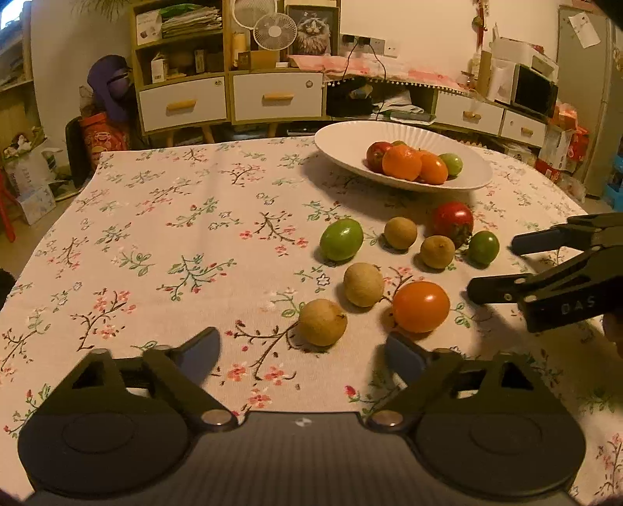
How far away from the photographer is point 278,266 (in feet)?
0.674

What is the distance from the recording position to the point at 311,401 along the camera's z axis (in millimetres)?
132

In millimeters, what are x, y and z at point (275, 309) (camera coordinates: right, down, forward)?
(-17, 26, 176)

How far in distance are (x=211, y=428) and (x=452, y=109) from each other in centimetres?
153.7

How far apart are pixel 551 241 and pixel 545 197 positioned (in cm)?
22.7

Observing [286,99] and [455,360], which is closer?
[455,360]

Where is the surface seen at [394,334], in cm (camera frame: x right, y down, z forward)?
(4.6, 3.4, 13.8)

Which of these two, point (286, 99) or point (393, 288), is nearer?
point (393, 288)

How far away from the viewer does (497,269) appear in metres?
0.202

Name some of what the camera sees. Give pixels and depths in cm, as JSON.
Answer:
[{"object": "orange tomato", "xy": [420, 306], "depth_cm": 15.1}, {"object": "flowered cloth", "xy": [175, 240], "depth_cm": 22.4}, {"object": "white plate", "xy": [351, 150], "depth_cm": 33.4}, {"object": "green fruit", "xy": [341, 239], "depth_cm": 20.0}]

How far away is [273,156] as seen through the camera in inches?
14.08

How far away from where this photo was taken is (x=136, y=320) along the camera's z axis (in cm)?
16.2

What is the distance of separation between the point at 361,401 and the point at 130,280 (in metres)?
0.176

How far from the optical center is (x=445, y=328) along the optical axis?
0.542 feet

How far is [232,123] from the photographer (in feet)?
3.543

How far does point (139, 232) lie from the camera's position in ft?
0.757

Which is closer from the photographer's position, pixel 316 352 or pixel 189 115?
pixel 316 352

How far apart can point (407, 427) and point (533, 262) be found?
0.251m
